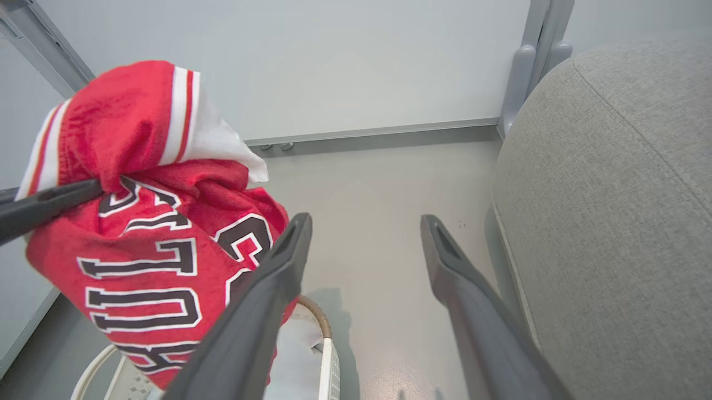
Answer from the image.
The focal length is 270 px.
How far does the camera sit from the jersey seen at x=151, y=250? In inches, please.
6.2in
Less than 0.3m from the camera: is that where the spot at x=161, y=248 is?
yes
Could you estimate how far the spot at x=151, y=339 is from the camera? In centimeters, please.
16.2cm
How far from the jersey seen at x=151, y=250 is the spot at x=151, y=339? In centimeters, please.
5.6cm
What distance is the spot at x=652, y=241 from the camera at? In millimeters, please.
171mm
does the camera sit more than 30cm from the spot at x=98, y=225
no
